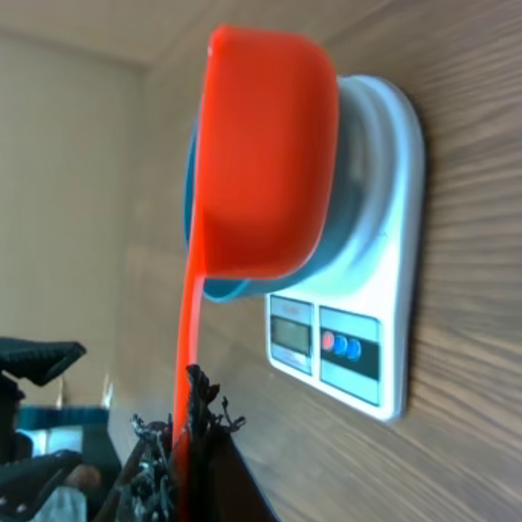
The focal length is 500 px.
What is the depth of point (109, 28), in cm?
85.5
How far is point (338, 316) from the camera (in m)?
0.333
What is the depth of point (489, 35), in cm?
26.5
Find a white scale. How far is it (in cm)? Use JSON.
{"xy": [338, 322], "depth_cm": 33.3}
